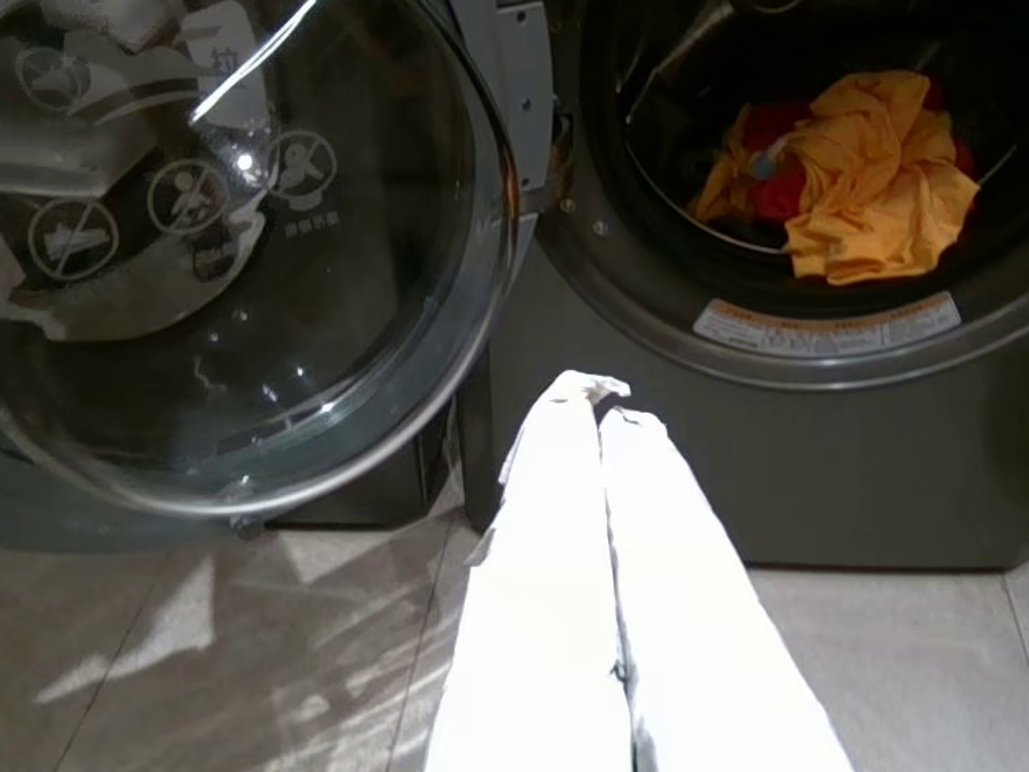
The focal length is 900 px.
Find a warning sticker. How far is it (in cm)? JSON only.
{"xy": [824, 329], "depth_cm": 85.6}
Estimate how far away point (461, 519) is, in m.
1.13
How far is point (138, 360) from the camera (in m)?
0.56
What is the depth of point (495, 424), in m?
0.95
